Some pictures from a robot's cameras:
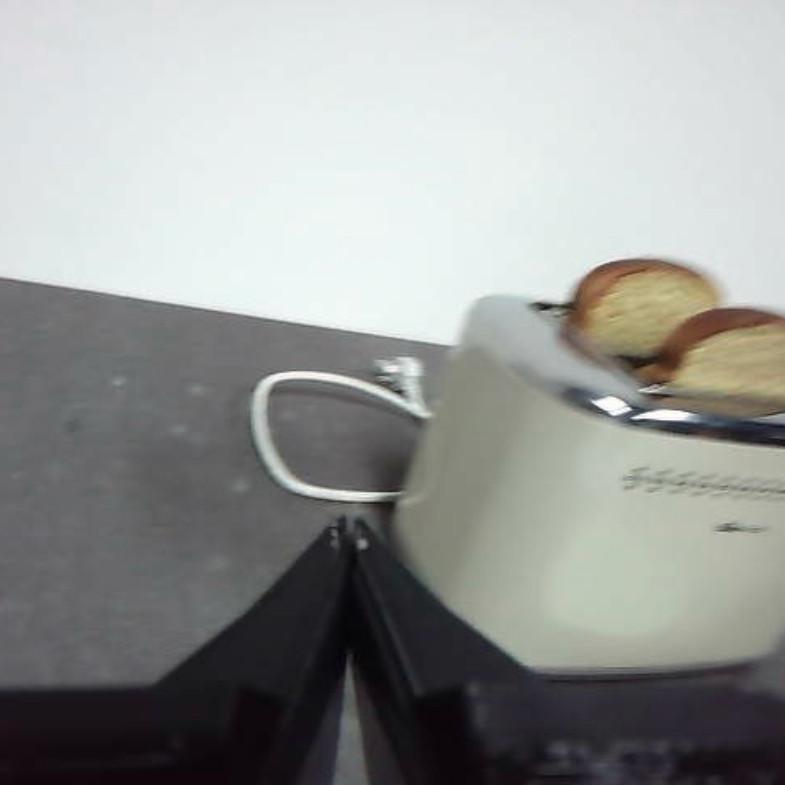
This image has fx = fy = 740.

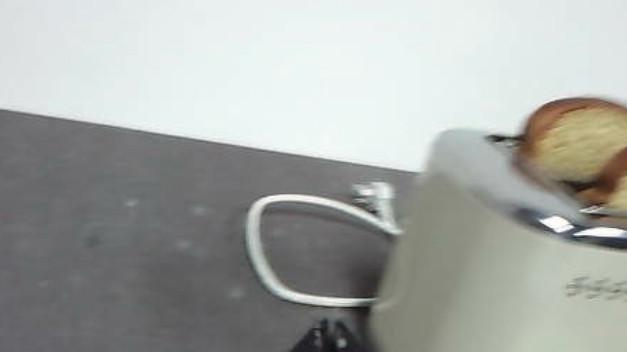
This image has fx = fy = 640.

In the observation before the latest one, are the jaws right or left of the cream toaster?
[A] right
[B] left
B
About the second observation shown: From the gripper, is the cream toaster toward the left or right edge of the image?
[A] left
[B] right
B
